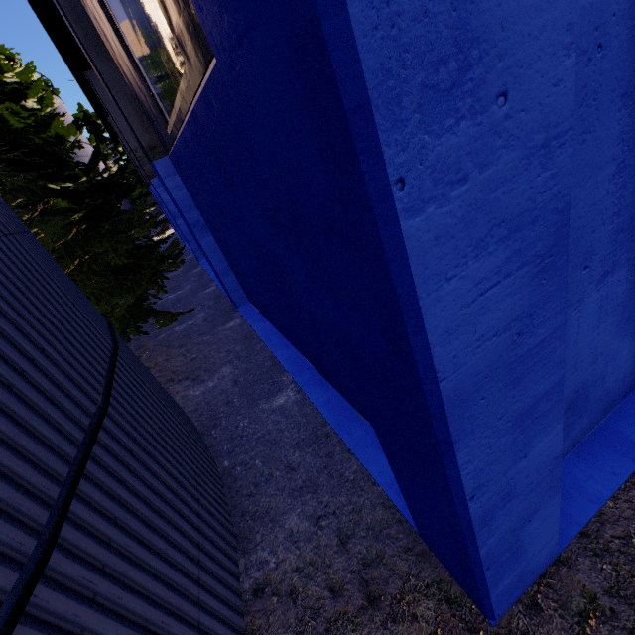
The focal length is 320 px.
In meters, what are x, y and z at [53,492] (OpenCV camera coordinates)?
(-1.86, 1.23, 2.23)

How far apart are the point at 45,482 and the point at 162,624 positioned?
1515 mm

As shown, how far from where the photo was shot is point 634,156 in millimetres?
2432

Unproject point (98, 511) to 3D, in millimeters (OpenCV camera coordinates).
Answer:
(-1739, 1542, 2523)

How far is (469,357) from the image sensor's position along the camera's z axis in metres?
1.44

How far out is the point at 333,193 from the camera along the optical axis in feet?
3.91

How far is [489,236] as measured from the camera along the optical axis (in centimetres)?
125

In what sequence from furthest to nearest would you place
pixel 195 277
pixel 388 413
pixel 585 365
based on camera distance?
pixel 195 277
pixel 585 365
pixel 388 413

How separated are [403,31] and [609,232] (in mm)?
2823

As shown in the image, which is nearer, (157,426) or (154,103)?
(157,426)

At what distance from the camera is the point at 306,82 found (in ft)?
3.20

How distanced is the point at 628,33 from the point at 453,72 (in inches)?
82.8

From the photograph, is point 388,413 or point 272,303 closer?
point 388,413

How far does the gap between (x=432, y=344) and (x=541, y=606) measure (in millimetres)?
3450

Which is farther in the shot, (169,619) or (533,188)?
(169,619)

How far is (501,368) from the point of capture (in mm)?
1592

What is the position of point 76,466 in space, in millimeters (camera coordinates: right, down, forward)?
(-1897, 1178, 2504)

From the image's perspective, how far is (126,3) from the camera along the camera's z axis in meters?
4.63

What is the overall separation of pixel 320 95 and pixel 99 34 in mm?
10465

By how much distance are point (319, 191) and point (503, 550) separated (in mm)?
2919

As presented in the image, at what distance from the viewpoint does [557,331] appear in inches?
68.1

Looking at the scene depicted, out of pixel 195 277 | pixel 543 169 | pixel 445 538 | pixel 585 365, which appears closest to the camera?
pixel 543 169

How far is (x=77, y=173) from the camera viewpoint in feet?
38.2
